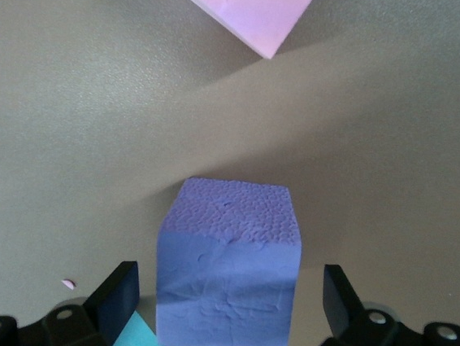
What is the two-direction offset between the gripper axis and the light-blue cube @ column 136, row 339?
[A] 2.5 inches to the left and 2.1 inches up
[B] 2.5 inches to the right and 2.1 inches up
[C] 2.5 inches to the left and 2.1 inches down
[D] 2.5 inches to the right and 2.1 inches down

[C] 2.5 inches to the left and 2.1 inches down

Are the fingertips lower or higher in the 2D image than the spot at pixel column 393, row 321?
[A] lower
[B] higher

[B] higher

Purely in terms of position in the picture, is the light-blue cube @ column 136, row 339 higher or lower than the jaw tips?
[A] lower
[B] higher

[A] lower

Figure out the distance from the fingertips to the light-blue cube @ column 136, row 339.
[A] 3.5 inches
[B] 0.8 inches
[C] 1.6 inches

[A] 3.5 inches

